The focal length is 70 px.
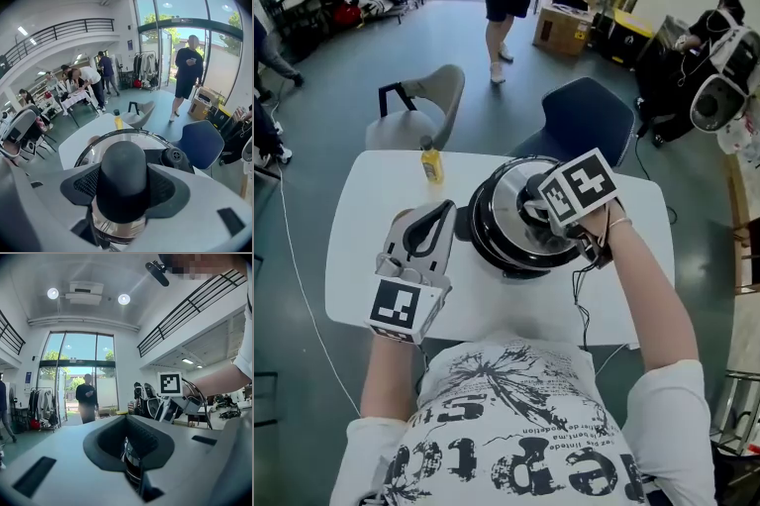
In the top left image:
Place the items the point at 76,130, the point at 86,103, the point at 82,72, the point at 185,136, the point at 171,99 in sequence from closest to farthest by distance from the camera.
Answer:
the point at 185,136
the point at 82,72
the point at 76,130
the point at 171,99
the point at 86,103

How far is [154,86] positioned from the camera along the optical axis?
3244 mm

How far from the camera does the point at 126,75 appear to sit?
12.829 feet

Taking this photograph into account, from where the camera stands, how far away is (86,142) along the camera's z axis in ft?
1.97

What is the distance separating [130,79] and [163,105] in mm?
2589

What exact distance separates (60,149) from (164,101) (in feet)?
10.27

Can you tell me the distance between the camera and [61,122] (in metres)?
2.46

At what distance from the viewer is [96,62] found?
660.3 centimetres

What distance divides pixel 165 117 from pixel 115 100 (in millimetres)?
2051

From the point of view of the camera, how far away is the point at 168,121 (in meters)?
1.88

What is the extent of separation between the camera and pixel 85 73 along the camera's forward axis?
159.8 centimetres

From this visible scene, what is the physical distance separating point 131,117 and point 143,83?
9.825ft

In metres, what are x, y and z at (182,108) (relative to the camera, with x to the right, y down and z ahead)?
(1.928, -0.604, 2.194)

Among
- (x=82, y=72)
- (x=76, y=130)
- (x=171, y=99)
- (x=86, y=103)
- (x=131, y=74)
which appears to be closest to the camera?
(x=82, y=72)

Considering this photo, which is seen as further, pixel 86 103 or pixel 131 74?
pixel 131 74

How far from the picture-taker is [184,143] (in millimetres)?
754

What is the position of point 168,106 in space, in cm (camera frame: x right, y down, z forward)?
(144.3, -67.0, 234.5)

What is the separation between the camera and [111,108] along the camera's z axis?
8.577 ft

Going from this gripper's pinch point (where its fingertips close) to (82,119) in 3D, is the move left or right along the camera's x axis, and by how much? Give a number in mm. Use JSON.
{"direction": "left", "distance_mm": 1511}

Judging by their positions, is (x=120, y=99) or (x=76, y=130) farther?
(x=120, y=99)

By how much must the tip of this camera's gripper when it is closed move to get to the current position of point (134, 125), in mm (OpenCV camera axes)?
(117, -58, 808)

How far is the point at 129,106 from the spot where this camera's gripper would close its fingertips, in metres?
1.28

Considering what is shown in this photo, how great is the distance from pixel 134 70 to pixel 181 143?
3818 millimetres

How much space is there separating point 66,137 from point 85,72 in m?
1.91

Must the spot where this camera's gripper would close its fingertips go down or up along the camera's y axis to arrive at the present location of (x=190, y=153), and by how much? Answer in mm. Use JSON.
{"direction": "down", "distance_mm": 245}

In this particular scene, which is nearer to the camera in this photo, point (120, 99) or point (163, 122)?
point (163, 122)

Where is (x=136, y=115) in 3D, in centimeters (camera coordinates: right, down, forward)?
(17.8, -17.7, 129.8)
